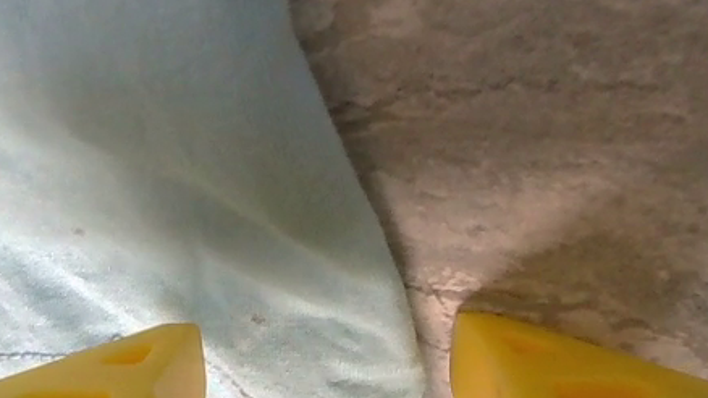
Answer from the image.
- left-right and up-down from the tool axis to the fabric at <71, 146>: left by 1.4in, up by 1.2in
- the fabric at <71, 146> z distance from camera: 3.4in
